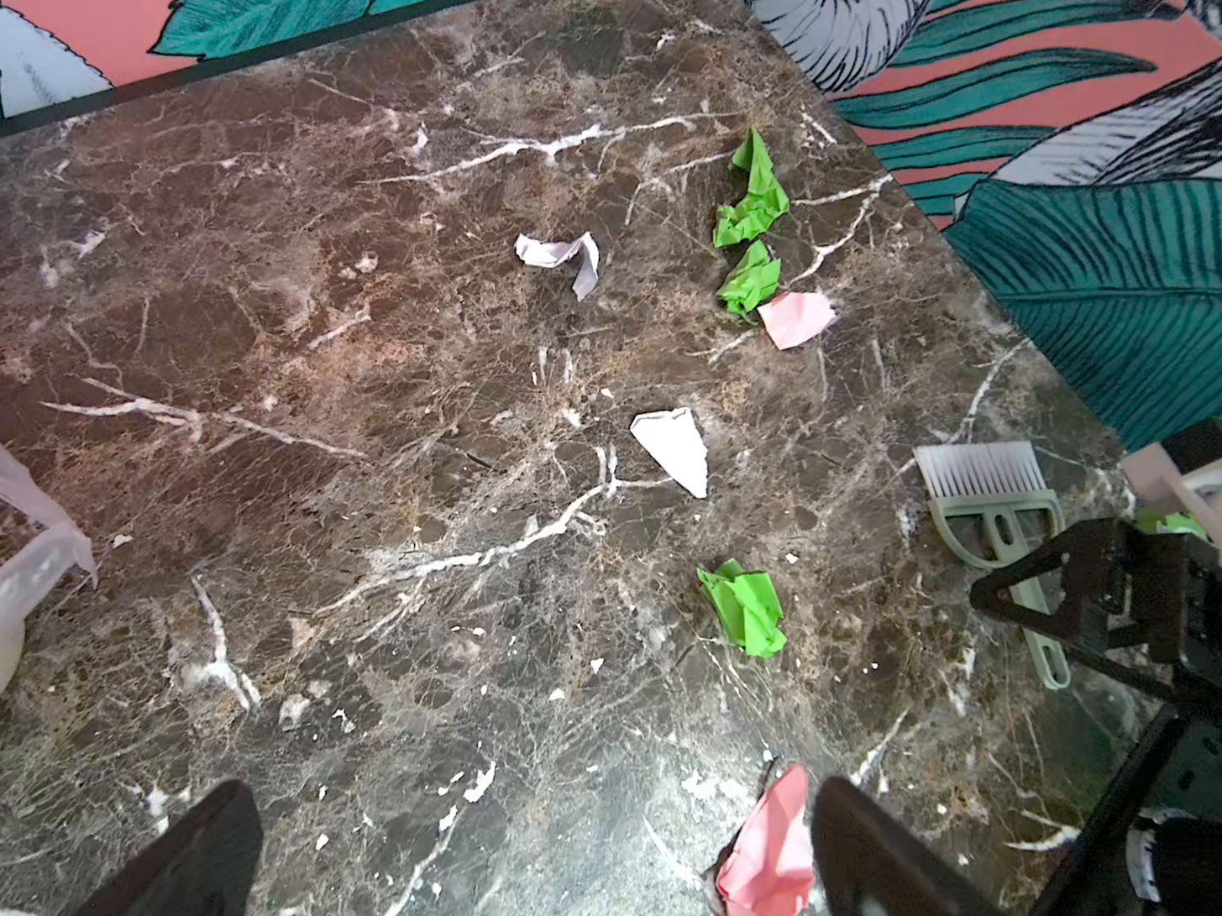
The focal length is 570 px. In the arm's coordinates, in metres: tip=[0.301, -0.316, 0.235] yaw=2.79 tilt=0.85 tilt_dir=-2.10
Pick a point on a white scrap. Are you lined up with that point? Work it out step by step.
White scrap: at (666, 431)
Spot straight below the gripper: (436, 750)
Offset right in the image ≈ 0.135 m
Offset up in the image ≈ 0.176 m
Image right, in the arm's axes = (cos(yaw), sin(yaw)) = (cos(2.79), sin(2.79)) = (-0.939, 0.344)
Image up, in the arm's axes = (-sin(yaw), cos(yaw)) = (-0.344, -0.939)
Move = offset right × image right + offset up × image up = 0.135 × (-0.939, 0.344) + 0.176 × (-0.344, -0.939) = (-0.187, -0.119) m
Goal = tip + move = (0.301, -0.316) + (-0.187, -0.119) = (0.114, -0.435) m
Distance to move = √((-0.187)² + (-0.119)²) = 0.222 m
Lined up (within 0.02 m)? 0.222 ≥ 0.02, so no
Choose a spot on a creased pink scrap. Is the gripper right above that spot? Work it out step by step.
Creased pink scrap: at (794, 316)
Spot straight below the gripper: (436, 750)
Offset right in the image ≈ 0.243 m
Offset up in the image ≈ 0.271 m
Image right, in the arm's axes = (cos(yaw), sin(yaw)) = (cos(2.79), sin(2.79)) = (-0.939, 0.344)
Image up, in the arm's axes = (-sin(yaw), cos(yaw)) = (-0.344, -0.939)
Move = offset right × image right + offset up × image up = 0.243 × (-0.939, 0.344) + 0.271 × (-0.344, -0.939) = (-0.321, -0.171) m
Goal = tip + move = (0.301, -0.316) + (-0.321, -0.171) = (-0.020, -0.487) m
Distance to move = √((-0.321)² + (-0.171)²) = 0.364 m
Lined up (within 0.02 m)? 0.364 ≥ 0.02, so no
